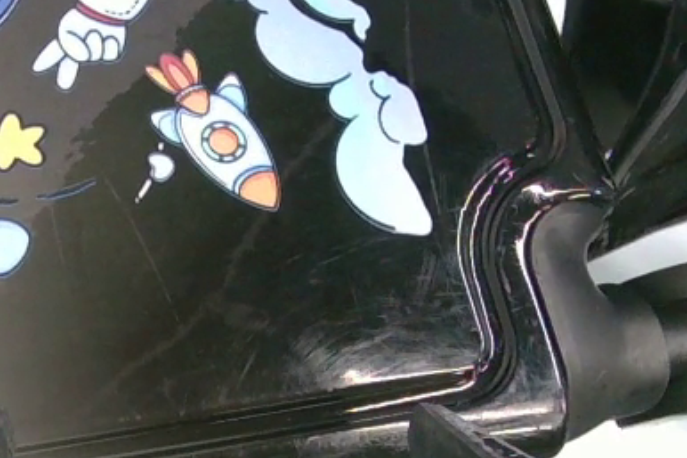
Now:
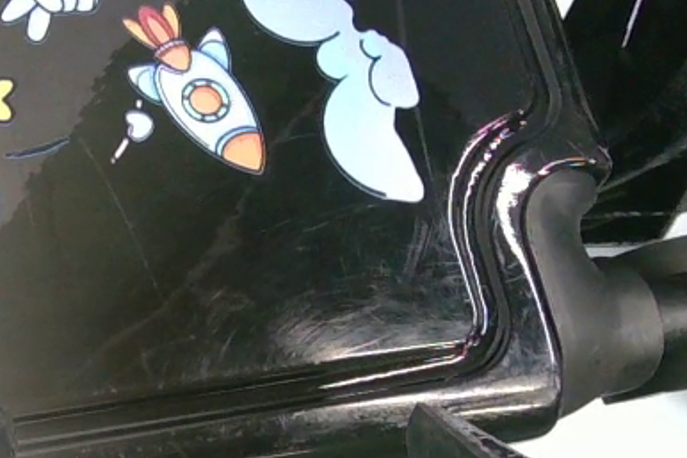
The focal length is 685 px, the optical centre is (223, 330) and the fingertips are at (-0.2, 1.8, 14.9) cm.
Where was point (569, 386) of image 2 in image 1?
[575, 409]
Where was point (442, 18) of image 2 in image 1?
[448, 59]
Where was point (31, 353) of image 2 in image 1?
[61, 383]
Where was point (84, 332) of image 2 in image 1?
[109, 362]
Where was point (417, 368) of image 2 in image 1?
[427, 394]
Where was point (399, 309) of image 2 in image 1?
[408, 338]
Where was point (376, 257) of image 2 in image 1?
[386, 288]
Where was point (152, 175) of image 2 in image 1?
[173, 214]
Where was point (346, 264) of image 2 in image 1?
[357, 296]
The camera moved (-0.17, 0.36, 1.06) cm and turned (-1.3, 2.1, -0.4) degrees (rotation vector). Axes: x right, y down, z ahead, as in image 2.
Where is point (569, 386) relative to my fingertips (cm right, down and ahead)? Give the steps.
Same point in image 1: (575, 409)
Lens distortion: small
Corrected for the turn = (575, 409) rotated by (1.3, -2.1, 0.4) degrees = (543, 394)
Disparity in x = 543 - 569 = -26 px
Pixels from centre = 543 - 223 = 320 px
Depth = (focal length * move right - pixels from centre * move ahead) / disparity = (685 * (-0.17) - 320 * 1.06) / (-26) = (-116.45 - 339.2) / (-26) = -455.65 / (-26) = 17.5 cm
Right of the camera = (x - centre x) * depth / focal length = (569 - 223) * 17.5 / 685 = 8.8 cm
Down from the camera = (y - centre y) * depth / focal length = (386 - 330) * 17.5 / 685 = 1.4 cm
From the fingertips = (right, down, depth) - fingertips = (8.8, 1.4, 17.5) - (-0.2, 1.8, 14.9) = (9.0, -0.4, 2.6) cm
Between the fingers? no
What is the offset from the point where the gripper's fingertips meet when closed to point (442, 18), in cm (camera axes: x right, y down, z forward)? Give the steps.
Same point in image 1: (448, 59)
Lens distortion: small
Corrected for the turn = (448, 59) rotated by (1.3, -2.1, 0.4) degrees = (424, 46)
Disparity in y = 46 - 18 = 28 px
Pixels from centre = 46 - 330 = -284 px
Depth = (focal length * move down - pixels from centre * move ahead) / disparity = (685 * 0.36 - (-284) * 1.06) / 28 = (246.6 - (-301.04)) / 28 = 547.64 / 28 = 19.6 cm
Right of the camera = (x - centre x) * depth / focal length = (442 - 223) * 19.6 / 685 = 6.3 cm
Down from the camera = (y - centre y) * depth / focal length = (18 - 330) * 19.6 / 685 = -8.9 cm
From the fingertips = (right, down, depth) - fingertips = (6.3, -8.9, 19.6) - (-0.2, 1.8, 14.9) = (6.5, -10.7, 4.7) cm
Between the fingers? no
